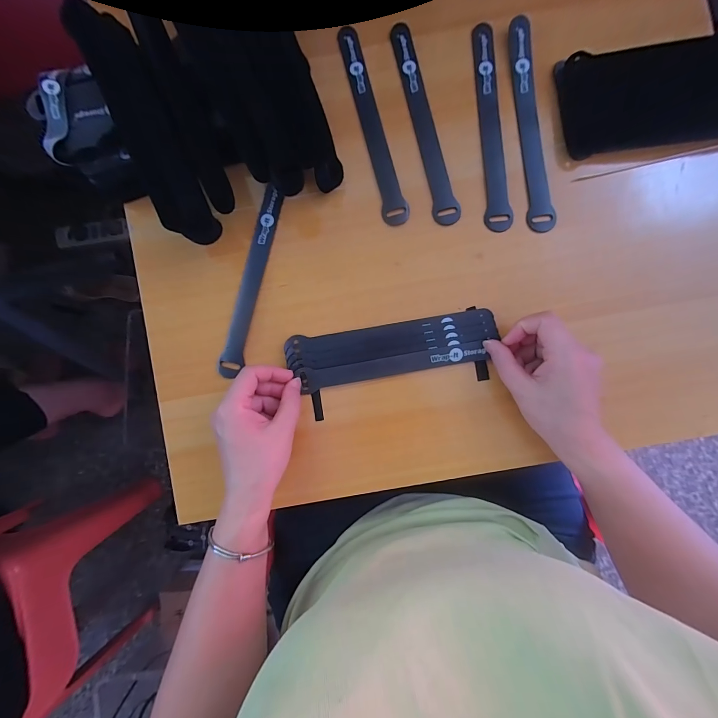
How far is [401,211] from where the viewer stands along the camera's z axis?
330 millimetres

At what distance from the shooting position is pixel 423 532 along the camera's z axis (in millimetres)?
290

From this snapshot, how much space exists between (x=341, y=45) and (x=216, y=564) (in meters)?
0.508

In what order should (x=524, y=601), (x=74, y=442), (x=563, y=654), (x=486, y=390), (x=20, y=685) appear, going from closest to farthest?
(x=563, y=654), (x=524, y=601), (x=486, y=390), (x=20, y=685), (x=74, y=442)

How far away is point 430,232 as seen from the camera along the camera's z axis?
327 mm

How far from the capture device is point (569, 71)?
0.333 m

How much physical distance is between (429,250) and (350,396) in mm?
163

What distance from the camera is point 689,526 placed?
10.33 inches

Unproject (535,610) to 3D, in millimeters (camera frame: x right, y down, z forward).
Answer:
(89, 126, 166)

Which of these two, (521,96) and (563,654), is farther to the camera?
(521,96)

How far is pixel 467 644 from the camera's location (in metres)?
0.164

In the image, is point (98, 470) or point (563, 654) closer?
point (563, 654)

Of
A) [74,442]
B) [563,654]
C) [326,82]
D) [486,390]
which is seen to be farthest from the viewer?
[74,442]

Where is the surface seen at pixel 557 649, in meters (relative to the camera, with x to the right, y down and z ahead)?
(0.091, 0.133, 0.152)

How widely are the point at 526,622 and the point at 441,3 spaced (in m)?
0.549

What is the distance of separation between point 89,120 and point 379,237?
0.992 feet

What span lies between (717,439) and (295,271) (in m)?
1.160

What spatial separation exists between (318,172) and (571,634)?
1.209 ft

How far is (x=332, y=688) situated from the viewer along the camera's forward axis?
0.510 feet

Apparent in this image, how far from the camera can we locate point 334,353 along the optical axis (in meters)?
0.322

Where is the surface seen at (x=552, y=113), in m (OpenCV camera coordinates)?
(0.198, -0.251, 0.338)

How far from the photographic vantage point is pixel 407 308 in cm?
32.4
